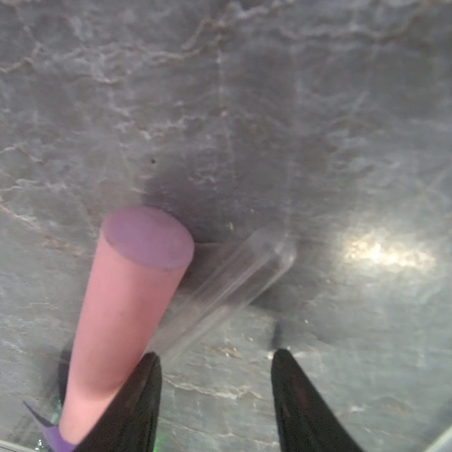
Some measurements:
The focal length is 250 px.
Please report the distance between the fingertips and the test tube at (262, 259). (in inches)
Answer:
1.8 inches
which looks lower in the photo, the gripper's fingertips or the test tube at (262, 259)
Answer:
the gripper's fingertips
